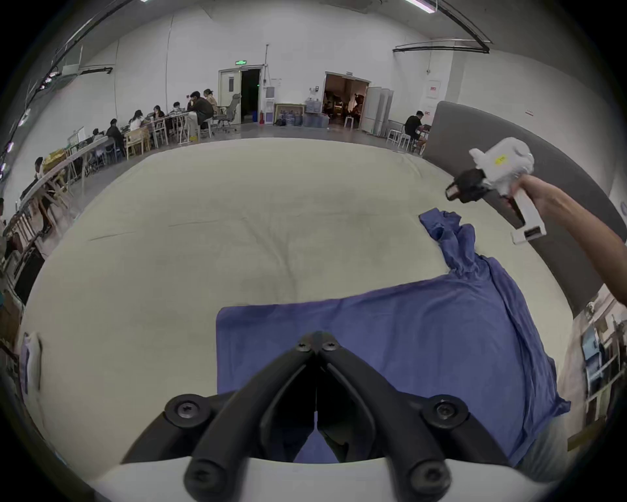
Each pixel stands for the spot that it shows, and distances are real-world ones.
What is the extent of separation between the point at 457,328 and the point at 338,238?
249 mm

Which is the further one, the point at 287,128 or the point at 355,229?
the point at 287,128

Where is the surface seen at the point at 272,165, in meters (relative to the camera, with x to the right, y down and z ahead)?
(-0.141, -0.296, 0.586)

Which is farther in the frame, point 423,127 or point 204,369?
point 423,127

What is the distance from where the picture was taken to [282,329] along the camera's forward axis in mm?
197

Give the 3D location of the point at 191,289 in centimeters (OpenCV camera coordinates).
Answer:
(-16.8, 5.2, 21.8)

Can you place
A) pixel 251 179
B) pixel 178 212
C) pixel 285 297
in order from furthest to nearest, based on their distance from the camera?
1. pixel 251 179
2. pixel 178 212
3. pixel 285 297

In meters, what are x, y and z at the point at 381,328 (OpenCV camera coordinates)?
(0.083, 0.095, 0.207)

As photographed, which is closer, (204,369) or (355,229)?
(204,369)

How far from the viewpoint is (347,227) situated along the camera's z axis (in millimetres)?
357

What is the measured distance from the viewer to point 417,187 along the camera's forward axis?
61.2cm

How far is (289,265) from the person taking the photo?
272 millimetres

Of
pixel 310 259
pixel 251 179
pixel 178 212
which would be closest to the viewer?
pixel 310 259

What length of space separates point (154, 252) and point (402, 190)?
2.255ft

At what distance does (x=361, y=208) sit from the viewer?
16.60 inches

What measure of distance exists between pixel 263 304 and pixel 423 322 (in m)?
0.215

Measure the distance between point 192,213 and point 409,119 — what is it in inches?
224.34

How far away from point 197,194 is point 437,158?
56.21 inches

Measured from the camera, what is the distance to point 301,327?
0.201 metres

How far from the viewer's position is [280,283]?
0.246m

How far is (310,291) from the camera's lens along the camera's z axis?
24.3cm

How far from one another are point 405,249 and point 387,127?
696.8 centimetres

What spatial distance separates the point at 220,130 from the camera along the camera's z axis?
3865 mm
